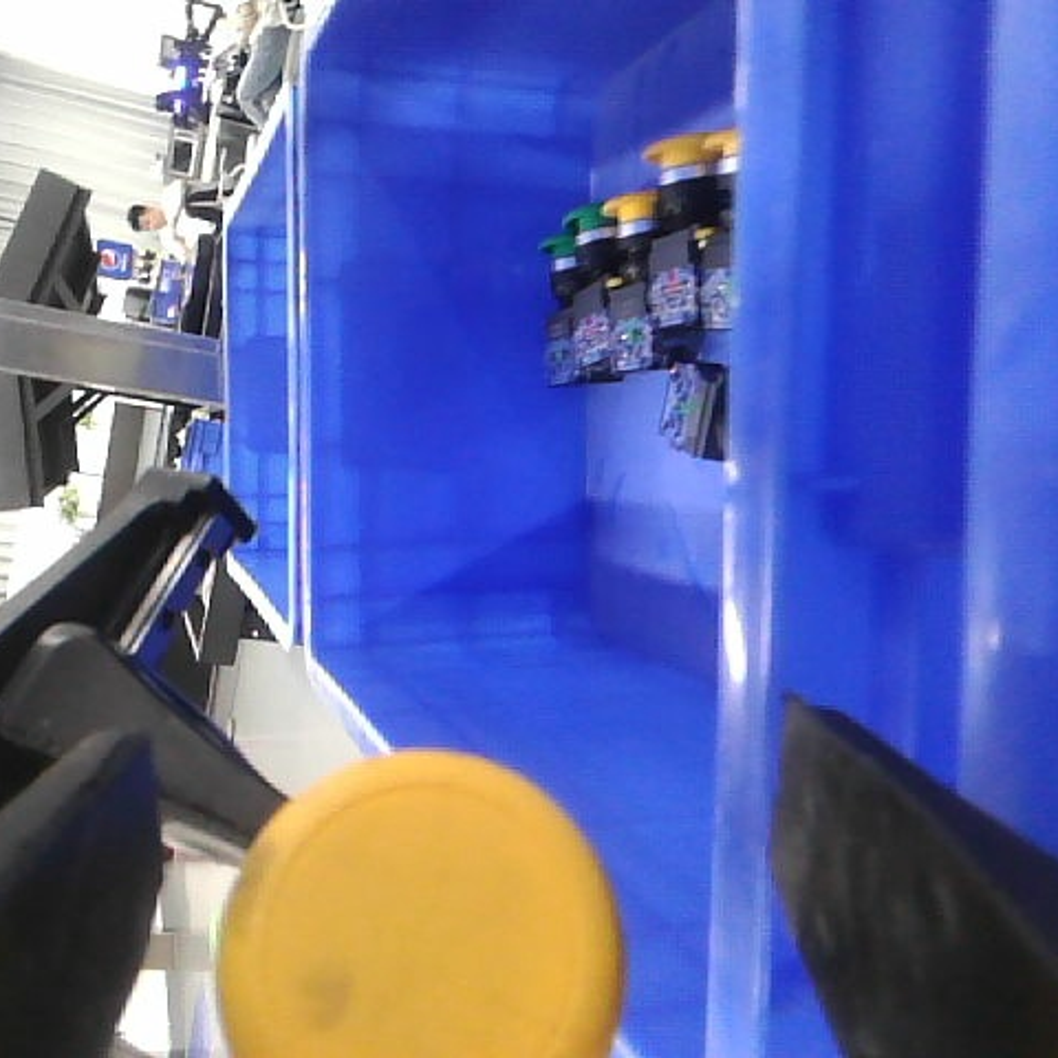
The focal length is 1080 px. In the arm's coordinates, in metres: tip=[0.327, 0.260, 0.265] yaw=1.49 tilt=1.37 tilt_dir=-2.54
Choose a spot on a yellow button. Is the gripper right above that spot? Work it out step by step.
Yellow button: at (422, 909)
Where the gripper would land: (464, 800)
Gap right in the picture ≈ 0.016 m (measured in the arm's xy plane; from this camera angle, the point appears left of the landing spot)
Gap up in the picture ≈ -0.014 m
Picture right, in the arm's axes = (cos(yaw), sin(yaw)) = (cos(1.49), sin(1.49)) = (0.081, 0.997)
Picture up, in the arm's axes = (-sin(yaw), cos(yaw)) = (-0.997, 0.081)
Move = gap right * picture right + gap up * picture up = 0.016 * (0.081, 0.997) + (-0.014) * (-0.997, 0.081) = (0.015, 0.015) m
Goal = tip + move = (0.327, 0.260) + (0.015, 0.015) = (0.342, 0.275) m
Distance to move = sqrt(0.015^2 + 0.015^2) = 0.021 m
Lined up (within 0.02 m)? 0.021 >= 0.02, so no
